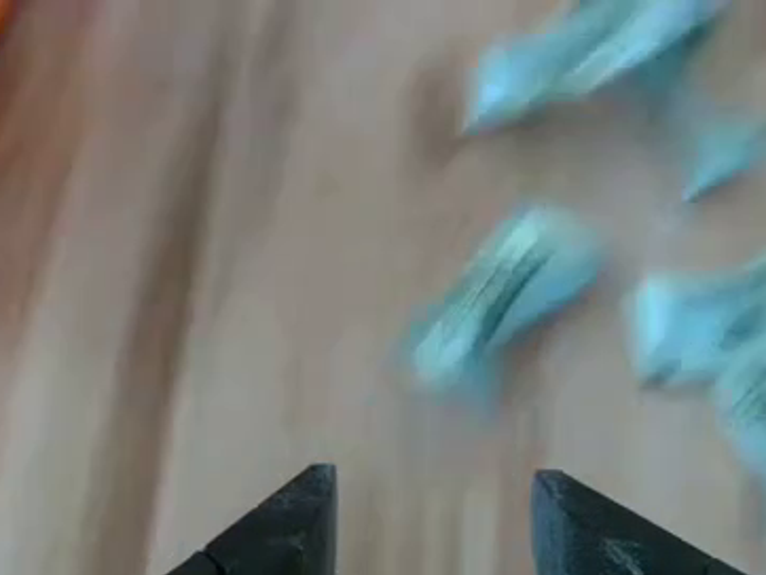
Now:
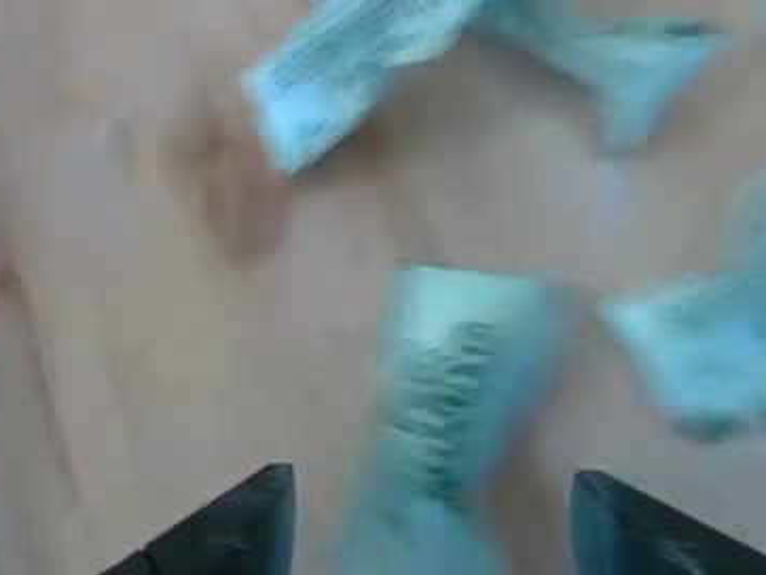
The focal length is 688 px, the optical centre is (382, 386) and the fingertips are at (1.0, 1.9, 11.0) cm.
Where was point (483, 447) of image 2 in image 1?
[510, 335]
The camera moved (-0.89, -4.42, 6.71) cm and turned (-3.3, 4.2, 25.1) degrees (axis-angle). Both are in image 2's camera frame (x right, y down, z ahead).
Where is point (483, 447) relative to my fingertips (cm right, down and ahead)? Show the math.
Same point in image 1: (510, 335)
Lens distortion: small
Without the rotation = (510, 335) rotated by (3.3, -4.2, -25.1) degrees = (419, 258)
Disparity in y = 258 - 447 = -189 px
Pixels from centre = 258 - 386 = -128 px
Depth = (focal length · move down - pixels from centre · move ahead) / disparity = (688 · (-4.42) - (-128) · 6.71) / (-189) = (-3040.96 - (-858.88)) / (-189) = -2182.08 / (-189) = 11.5 cm
Right of the camera = (x - centre x) · depth / focal length = (483 - 382) · 11.5 / 688 = 1.7 cm
Down from the camera = (y - centre y) · depth / focal length = (447 - 386) · 11.5 / 688 = 1.0 cm
Offset = (right, down, depth) - fingertips = (1.7, 1.0, 11.5) - (1.0, 1.9, 11.0) = (0.7, -0.9, 0.5) cm
Would the fingertips close on that exact spot? maybe
